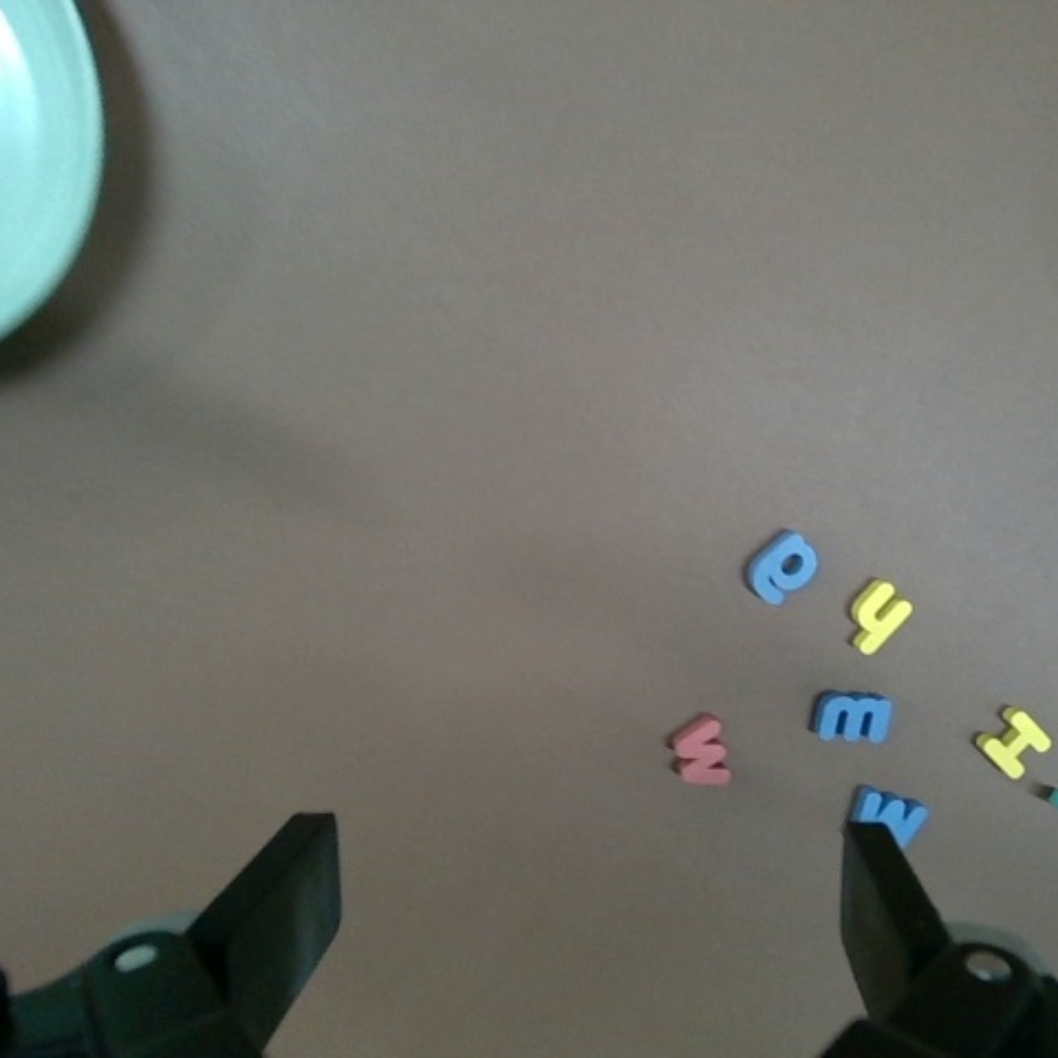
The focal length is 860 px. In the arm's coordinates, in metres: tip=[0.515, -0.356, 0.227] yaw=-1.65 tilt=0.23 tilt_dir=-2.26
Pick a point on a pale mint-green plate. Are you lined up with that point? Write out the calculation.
Pale mint-green plate: at (18, 126)
Where the gripper would land: (524, 567)
Offset right in the image ≈ -0.174 m
Offset up in the image ≈ 0.181 m
Image right, in the arm's axes = (cos(yaw), sin(yaw)) = (cos(-1.65), sin(-1.65)) = (-0.079, -0.997)
Image up, in the arm's axes = (-sin(yaw), cos(yaw)) = (0.997, -0.079)
Move = offset right · image right + offset up · image up = -0.174 · (-0.079, -0.997) + 0.181 · (0.997, -0.079) = (0.194, 0.159) m
Target = tip + move = (0.515, -0.356) + (0.194, 0.159) = (0.709, -0.197) m
Length of the move = √(0.194² + 0.159²) = 0.251 m
Lined up (within 0.02 m)? 0.251 ≥ 0.02, so no
